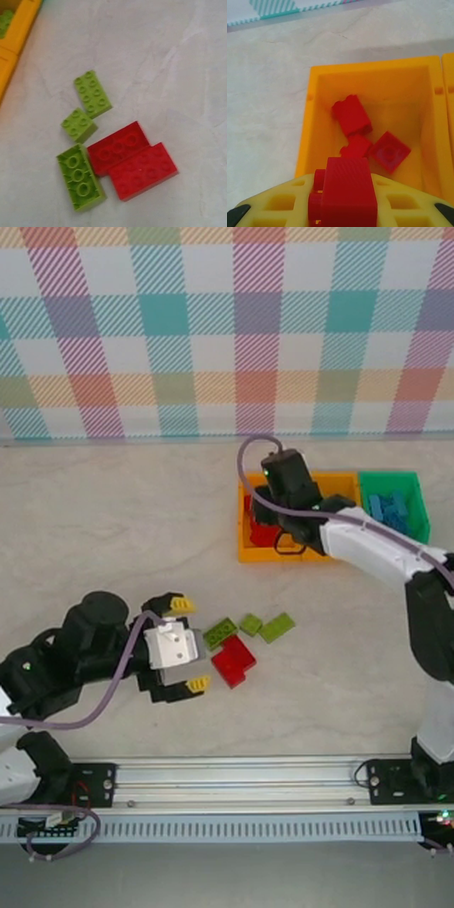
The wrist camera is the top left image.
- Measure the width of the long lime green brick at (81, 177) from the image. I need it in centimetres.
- 3.2 cm
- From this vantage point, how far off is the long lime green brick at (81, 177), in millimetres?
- Maybe 274 mm.
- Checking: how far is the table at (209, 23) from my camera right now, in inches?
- About 13.2 in from the camera.
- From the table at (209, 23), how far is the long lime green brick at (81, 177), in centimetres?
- roughly 25.1 cm
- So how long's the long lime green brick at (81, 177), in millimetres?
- Estimated 65 mm.
